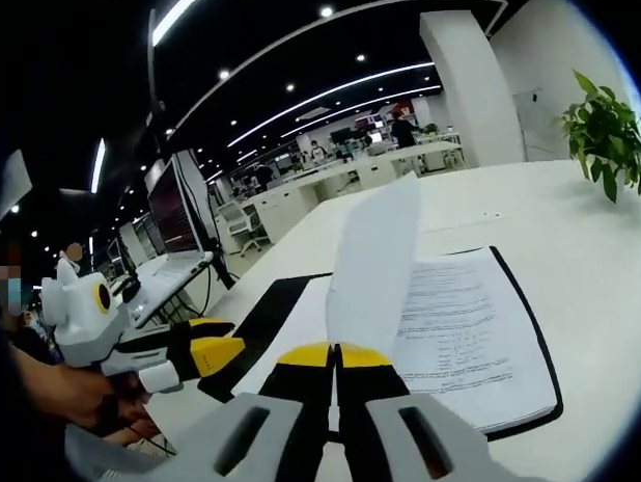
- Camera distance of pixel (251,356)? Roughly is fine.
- 0.3 metres
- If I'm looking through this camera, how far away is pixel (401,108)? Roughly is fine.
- 5.5 metres
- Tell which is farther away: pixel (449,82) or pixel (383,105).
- Pixel (383,105)
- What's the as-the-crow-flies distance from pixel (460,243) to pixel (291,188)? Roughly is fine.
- 2.4 metres
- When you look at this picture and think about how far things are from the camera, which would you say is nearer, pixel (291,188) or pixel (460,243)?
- Pixel (460,243)
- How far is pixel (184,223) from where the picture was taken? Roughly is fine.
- 0.4 metres
